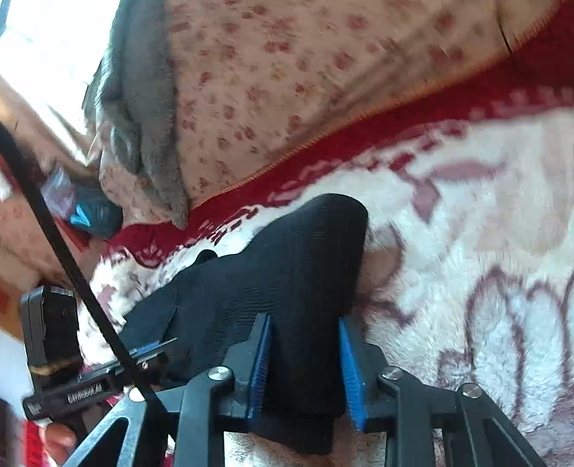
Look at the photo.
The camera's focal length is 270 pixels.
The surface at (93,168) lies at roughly 36.0 inches from the camera.
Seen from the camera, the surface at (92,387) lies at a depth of 4.9 inches.
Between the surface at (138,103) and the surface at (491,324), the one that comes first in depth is the surface at (491,324).
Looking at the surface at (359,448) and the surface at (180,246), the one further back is the surface at (180,246).
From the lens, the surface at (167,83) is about 18.2 inches away.
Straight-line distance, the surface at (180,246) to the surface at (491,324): 22.9 inches.
